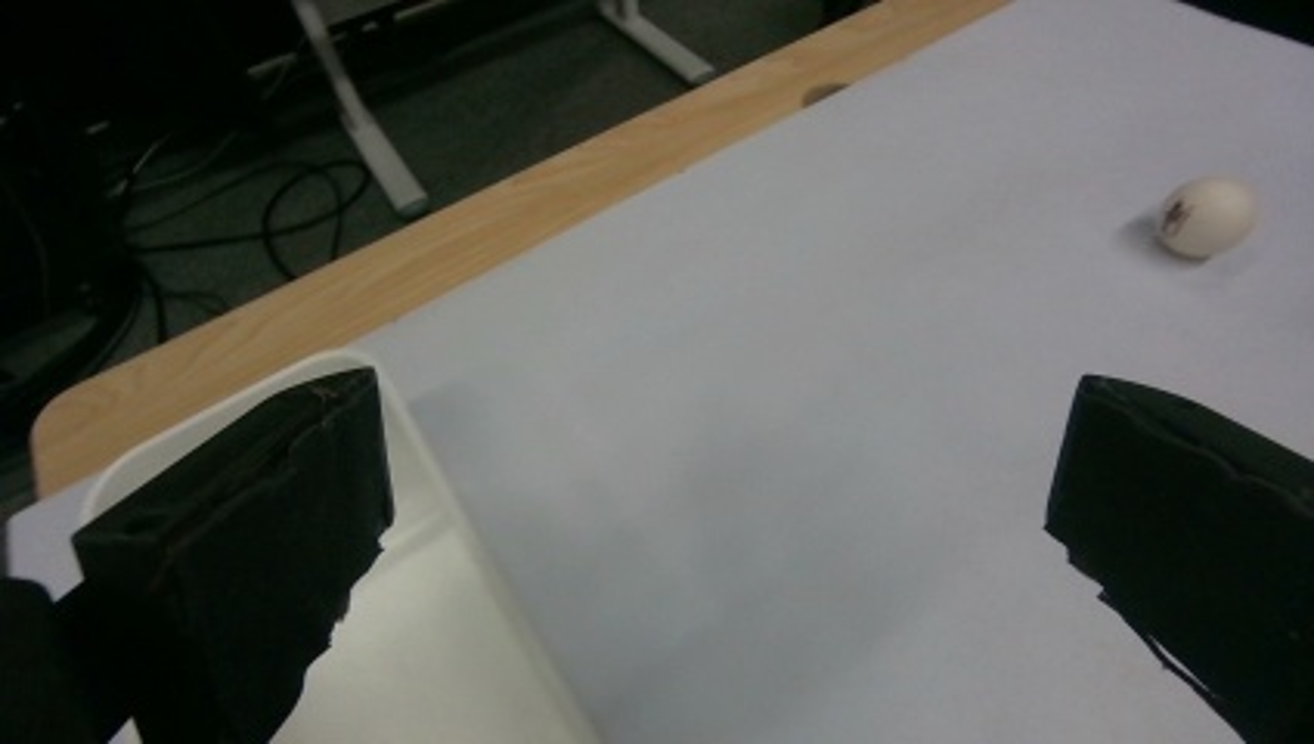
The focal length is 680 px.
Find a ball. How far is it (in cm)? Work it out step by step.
Pixel: (1207, 218)
Edge pixels: (1205, 178), (1205, 258)
Span in the image = 258 - 178 = 80 px
Real span ≈ 4.0 cm
Depth = focal length × real span / span in the image = 680 × 4.0 / 80 = 34.0 cm
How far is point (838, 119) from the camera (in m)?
0.452
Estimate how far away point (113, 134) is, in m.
1.647
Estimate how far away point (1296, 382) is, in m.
0.305
